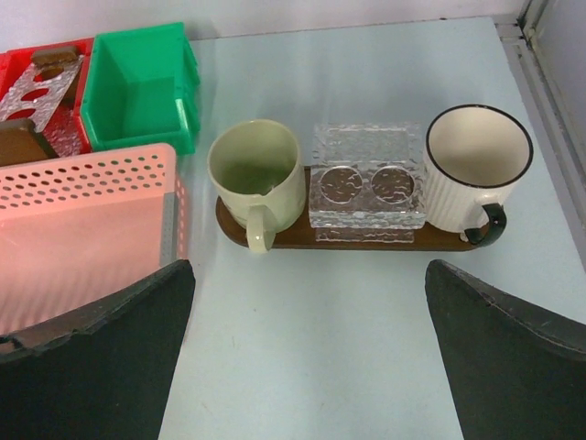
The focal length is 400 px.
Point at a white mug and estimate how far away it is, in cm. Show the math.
Position in the image: (479, 142)
Endpoints: (445, 230), (495, 108)
Apparent size = √((495 - 445)² + (230 - 108)²) = 132 px
Physical size ≈ 11.9 cm
Depth = focal length × physical size / apparent size = 400 × 11.9 / 132 = 36.1 cm
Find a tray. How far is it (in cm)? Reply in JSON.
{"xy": [433, 238], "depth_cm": 39.9}
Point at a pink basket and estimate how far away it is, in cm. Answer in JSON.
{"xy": [42, 233], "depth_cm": 47.2}
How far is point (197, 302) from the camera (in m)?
0.418
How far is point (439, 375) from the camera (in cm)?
36.5
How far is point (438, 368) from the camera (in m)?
0.368
